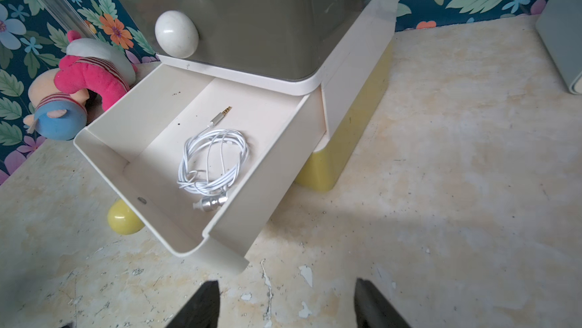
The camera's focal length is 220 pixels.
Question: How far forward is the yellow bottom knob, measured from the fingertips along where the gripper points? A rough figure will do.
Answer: 3 inches

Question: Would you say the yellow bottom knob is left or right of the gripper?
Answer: left

